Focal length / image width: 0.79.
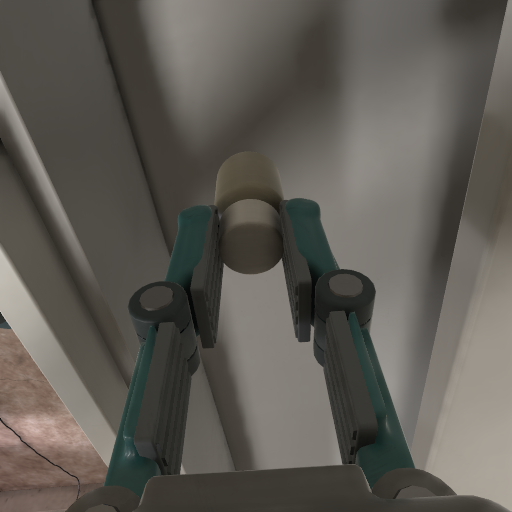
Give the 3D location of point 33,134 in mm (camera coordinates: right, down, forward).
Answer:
(-89, -49, 163)

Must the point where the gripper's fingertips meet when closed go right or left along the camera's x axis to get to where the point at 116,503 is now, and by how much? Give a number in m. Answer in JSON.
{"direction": "left", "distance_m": 0.021}

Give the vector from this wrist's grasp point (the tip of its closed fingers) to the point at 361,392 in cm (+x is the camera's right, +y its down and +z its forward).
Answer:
(2.2, 2.6, -5.7)

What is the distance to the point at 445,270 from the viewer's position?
371 mm

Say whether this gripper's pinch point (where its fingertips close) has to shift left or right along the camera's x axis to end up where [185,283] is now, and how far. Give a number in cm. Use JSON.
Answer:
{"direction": "left", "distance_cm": 1.8}

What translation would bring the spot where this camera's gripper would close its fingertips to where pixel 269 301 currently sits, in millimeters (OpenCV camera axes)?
(14, 43, 252)

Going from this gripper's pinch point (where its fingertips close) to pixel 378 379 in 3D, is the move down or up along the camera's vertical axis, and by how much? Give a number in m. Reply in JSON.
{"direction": "down", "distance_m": 0.027}

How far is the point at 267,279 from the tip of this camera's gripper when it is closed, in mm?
237

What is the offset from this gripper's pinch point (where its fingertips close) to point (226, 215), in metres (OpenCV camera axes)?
(-0.009, -0.014, 0.004)

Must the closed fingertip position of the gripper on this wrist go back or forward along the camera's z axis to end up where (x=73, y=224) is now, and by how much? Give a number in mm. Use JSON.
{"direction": "forward", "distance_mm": 52}

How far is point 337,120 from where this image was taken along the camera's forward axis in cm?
28.6

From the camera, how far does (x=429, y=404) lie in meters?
0.202

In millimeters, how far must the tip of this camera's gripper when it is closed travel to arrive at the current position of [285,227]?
15

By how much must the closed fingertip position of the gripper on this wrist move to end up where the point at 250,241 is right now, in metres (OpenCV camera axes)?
(0.000, -0.005, -0.001)

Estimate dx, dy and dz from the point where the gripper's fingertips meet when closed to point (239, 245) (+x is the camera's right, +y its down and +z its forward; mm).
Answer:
(-4, -3, -1)

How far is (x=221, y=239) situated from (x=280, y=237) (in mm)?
19

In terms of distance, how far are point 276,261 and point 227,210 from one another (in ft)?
0.081

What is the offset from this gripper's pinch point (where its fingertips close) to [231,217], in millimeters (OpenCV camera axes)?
(-7, -13, 0)

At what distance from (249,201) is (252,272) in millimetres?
25

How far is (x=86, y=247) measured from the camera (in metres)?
0.199
